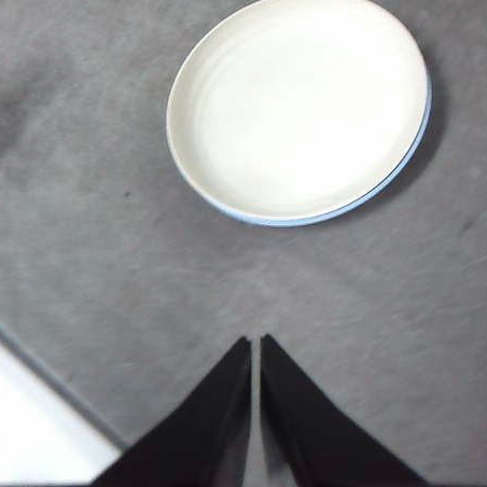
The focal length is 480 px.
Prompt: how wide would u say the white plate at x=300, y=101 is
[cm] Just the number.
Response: 20.4

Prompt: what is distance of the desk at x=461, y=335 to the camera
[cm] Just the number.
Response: 31.1

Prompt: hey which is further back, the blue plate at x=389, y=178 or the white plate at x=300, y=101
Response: white plate

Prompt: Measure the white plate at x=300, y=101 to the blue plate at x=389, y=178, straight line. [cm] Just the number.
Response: 11.2

